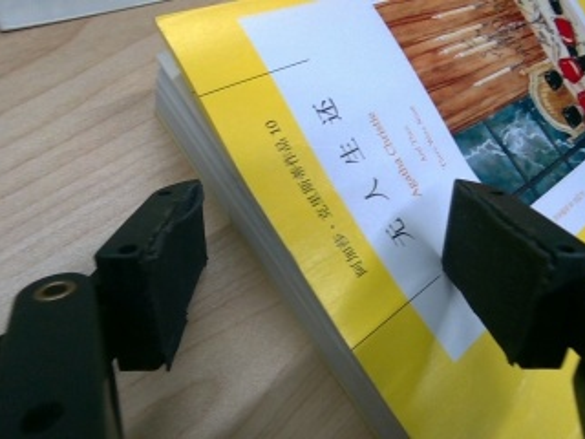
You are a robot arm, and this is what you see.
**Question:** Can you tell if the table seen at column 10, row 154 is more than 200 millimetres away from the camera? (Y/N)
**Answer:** N

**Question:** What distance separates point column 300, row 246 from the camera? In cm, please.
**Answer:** 9.0

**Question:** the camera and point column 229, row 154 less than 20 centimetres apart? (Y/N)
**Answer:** Y

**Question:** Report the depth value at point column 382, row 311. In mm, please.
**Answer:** 92

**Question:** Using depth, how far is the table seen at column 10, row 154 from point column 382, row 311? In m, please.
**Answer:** 0.106

